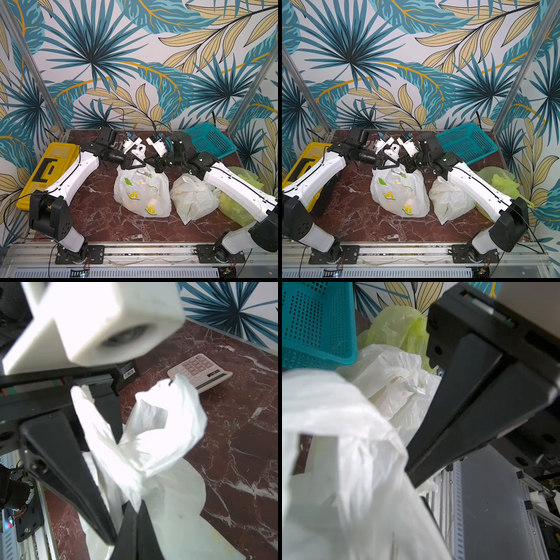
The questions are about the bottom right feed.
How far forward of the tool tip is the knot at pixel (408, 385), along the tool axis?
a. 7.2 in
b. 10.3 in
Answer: b.
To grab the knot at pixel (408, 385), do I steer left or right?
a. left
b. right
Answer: b.
